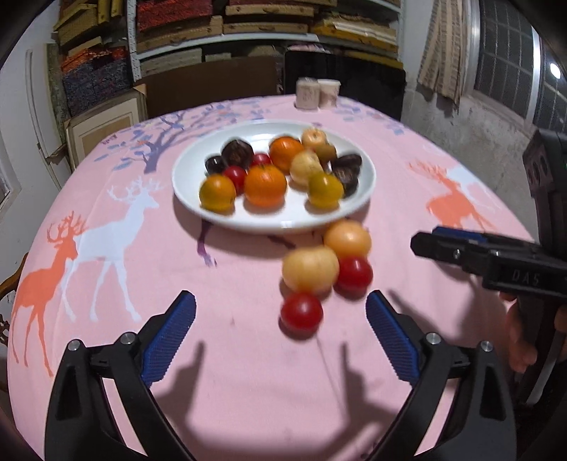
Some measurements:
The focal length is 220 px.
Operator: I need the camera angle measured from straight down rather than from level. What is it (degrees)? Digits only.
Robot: 43
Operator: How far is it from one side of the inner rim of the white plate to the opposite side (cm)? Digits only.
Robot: 24.5
